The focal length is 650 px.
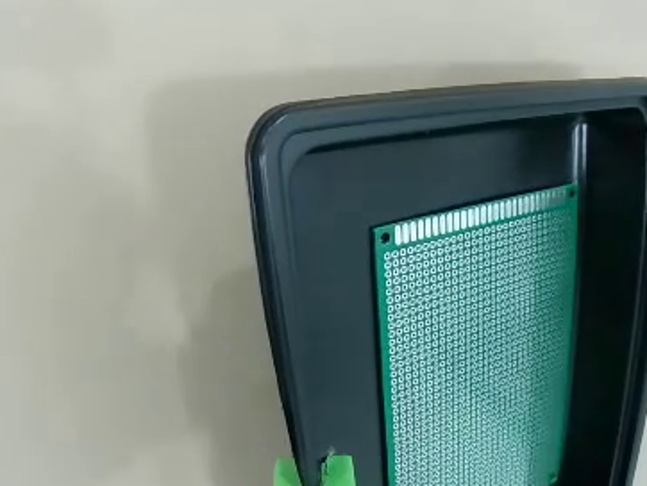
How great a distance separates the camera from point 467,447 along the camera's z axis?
19.9 cm

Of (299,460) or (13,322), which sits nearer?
(299,460)

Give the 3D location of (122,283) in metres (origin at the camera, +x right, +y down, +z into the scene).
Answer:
(-0.059, 0.011, 0.184)

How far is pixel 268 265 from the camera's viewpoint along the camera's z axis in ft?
0.394

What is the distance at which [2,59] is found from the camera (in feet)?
0.527

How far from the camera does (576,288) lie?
0.670 feet

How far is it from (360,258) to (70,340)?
92 mm

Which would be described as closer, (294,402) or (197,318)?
(294,402)

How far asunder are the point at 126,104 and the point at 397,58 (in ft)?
0.266

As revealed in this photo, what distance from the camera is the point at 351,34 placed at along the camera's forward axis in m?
0.185

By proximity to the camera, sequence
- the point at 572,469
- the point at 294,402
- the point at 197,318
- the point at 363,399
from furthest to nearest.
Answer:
the point at 572,469, the point at 197,318, the point at 363,399, the point at 294,402

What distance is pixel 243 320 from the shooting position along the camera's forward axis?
0.646 feet

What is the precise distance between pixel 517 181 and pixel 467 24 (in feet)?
0.177

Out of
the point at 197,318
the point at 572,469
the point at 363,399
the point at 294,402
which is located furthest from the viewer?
the point at 572,469

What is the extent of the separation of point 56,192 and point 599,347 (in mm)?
178

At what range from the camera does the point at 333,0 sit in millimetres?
182

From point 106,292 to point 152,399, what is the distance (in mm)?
38

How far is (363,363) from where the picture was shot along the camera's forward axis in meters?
0.168

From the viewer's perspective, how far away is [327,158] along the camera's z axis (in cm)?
15.0

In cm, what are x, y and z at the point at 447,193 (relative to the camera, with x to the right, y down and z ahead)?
(3.3, -1.3, 17.1)

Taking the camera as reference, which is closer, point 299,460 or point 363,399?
point 299,460

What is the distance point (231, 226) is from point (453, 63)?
8.5 centimetres

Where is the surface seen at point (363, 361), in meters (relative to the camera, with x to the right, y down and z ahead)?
(0.011, 0.031, 0.169)
